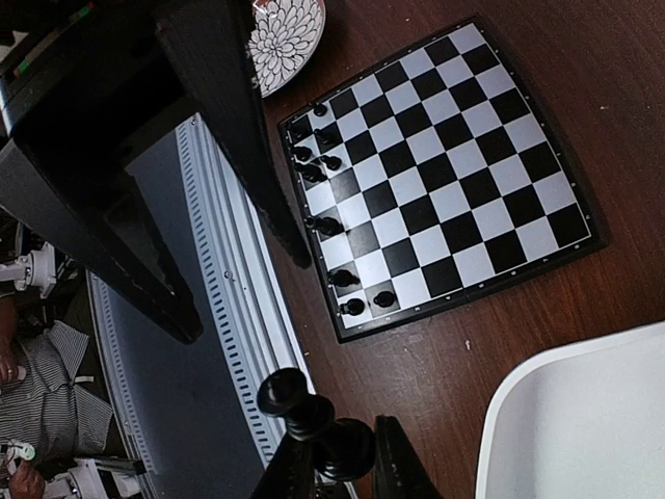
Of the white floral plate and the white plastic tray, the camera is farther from the white floral plate.
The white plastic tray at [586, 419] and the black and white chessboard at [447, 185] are 26.4 cm apart.
